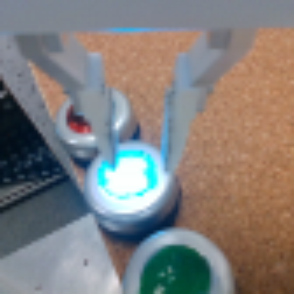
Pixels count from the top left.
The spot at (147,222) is 2.6 centimetres above the table.
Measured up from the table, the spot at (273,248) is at 0.0 centimetres.
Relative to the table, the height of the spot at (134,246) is 0.0 centimetres.
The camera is 25.4 centimetres above the table.
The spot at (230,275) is 3.0 centimetres above the table.
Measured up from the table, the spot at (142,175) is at 4.2 centimetres.
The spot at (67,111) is 4.2 centimetres above the table.
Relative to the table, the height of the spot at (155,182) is 3.8 centimetres.
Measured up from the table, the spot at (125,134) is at 2.5 centimetres.
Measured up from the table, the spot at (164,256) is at 4.1 centimetres.
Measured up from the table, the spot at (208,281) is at 4.1 centimetres.
